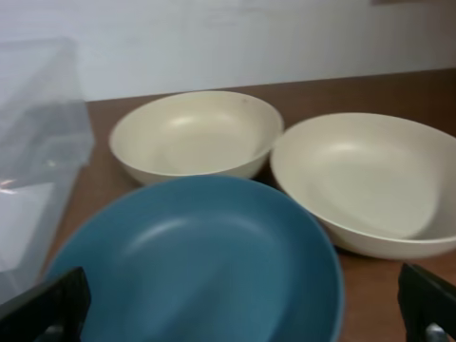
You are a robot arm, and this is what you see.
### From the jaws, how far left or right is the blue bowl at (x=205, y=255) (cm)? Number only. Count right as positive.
-2.7

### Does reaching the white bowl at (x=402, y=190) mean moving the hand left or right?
right

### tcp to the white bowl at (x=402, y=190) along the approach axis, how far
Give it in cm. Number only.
22.3

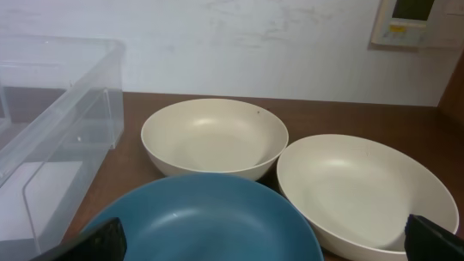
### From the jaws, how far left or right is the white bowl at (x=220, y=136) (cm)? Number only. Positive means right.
-6.6

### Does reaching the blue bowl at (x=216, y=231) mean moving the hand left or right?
left

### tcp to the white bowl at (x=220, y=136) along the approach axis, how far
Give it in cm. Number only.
34.6

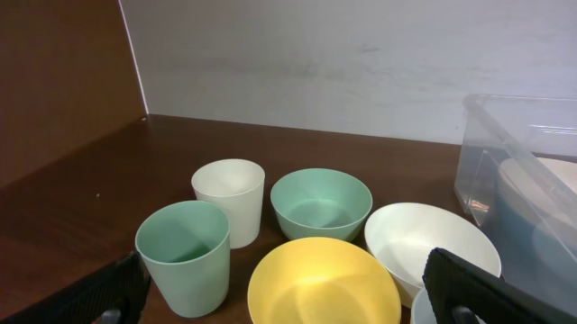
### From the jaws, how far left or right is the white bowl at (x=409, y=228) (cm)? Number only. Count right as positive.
14.1

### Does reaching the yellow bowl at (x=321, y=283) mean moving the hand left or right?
right

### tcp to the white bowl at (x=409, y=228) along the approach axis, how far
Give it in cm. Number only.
20.3

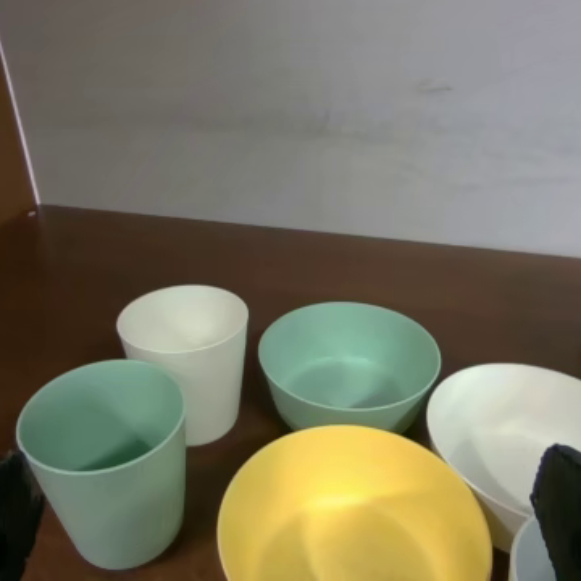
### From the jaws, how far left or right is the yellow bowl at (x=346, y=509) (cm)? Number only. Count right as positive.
3.0

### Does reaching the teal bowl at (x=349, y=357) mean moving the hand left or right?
right

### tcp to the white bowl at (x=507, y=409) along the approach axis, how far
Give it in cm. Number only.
20.3

